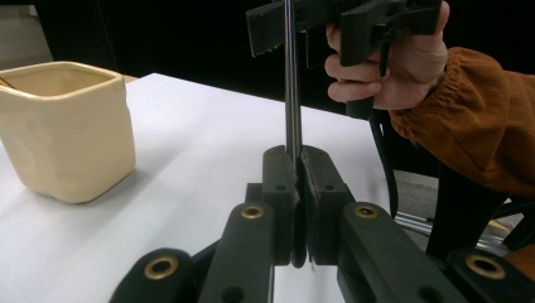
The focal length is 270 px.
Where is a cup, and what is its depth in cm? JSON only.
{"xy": [67, 135], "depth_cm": 22.1}
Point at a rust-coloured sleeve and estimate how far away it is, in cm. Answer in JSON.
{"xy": [471, 123], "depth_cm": 27.5}
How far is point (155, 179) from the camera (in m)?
0.31
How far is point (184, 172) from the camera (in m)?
0.33
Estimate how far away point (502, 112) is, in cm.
26.9
